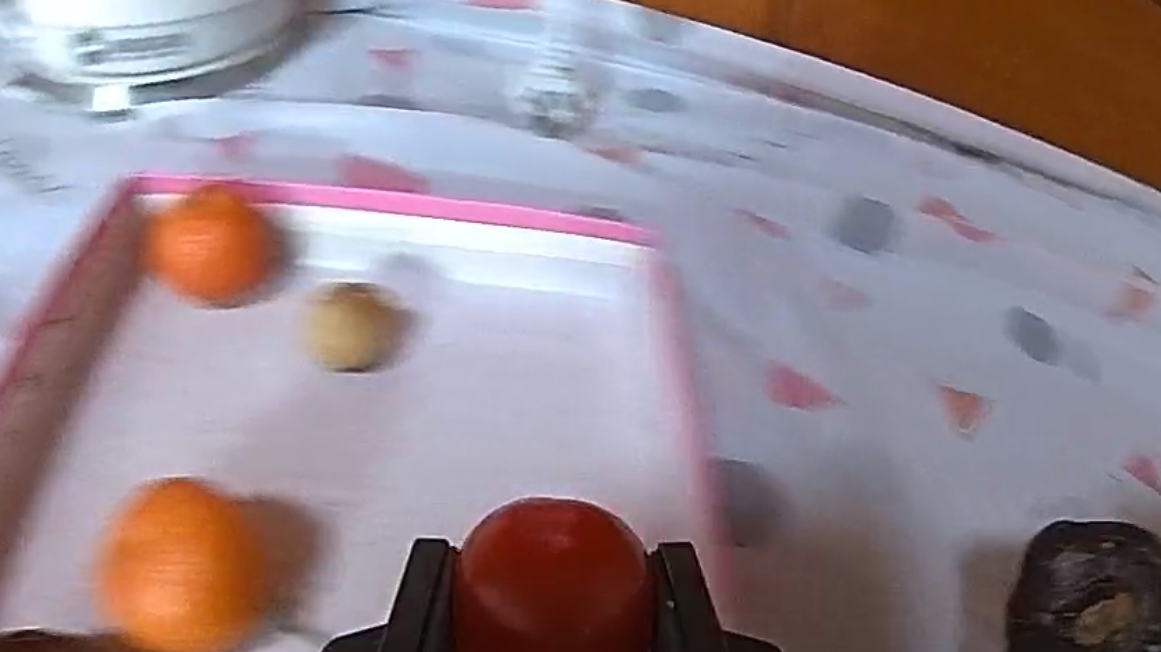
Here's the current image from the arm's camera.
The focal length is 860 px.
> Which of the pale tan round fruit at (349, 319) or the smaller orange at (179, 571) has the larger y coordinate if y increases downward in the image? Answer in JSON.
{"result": "the smaller orange"}
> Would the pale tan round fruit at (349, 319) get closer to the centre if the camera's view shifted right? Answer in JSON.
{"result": "no"}
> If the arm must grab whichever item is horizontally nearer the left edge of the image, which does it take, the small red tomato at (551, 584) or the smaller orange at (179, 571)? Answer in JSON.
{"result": "the smaller orange"}
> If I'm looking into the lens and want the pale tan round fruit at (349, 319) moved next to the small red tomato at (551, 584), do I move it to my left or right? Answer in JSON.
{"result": "left"}
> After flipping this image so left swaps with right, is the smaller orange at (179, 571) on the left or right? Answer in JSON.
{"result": "right"}
